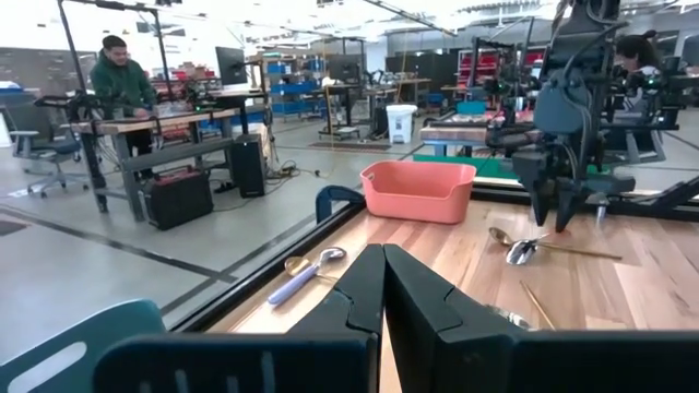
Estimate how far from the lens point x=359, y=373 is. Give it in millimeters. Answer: That's 35 millimeters.
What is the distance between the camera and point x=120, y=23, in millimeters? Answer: About 3967 millimeters from the camera.
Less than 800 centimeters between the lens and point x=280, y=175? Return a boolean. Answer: True
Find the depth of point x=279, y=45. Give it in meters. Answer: It's about 5.220 meters away.
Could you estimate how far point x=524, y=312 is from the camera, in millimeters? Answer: The depth is 388 millimeters.
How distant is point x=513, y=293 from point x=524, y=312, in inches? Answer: Roughly 1.5 inches.
